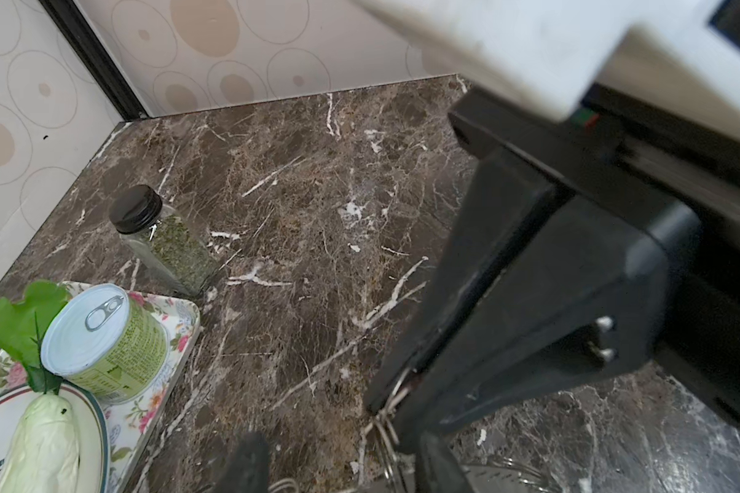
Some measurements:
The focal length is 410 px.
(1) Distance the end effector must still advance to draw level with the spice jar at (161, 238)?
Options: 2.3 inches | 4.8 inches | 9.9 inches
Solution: 9.9 inches
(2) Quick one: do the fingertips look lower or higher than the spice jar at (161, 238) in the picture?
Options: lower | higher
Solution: lower
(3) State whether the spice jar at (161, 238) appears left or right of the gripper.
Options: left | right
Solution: left
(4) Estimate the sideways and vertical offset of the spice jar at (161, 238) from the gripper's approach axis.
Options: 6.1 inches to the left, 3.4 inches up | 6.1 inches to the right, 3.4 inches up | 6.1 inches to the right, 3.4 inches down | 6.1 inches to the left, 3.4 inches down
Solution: 6.1 inches to the left, 3.4 inches down
